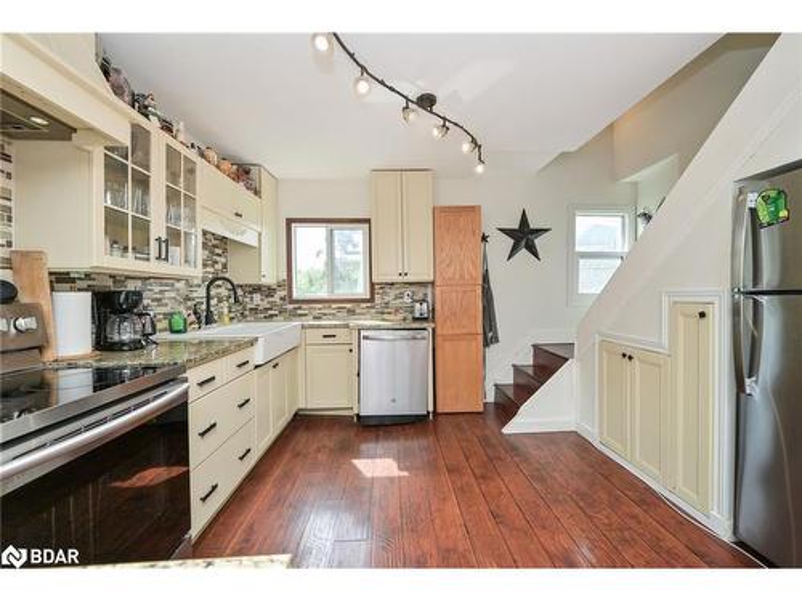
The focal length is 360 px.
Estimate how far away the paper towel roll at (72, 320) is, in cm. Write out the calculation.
Opposite edges: (71, 291), (74, 357)
True size: about 28.2 cm
Size in the image = sqrt((74 - 71)^2 + (357 - 291)^2) = 66 px
Depth = focal length * true size / size in the image = 360 * 28.2 / 66 = 153.8 cm
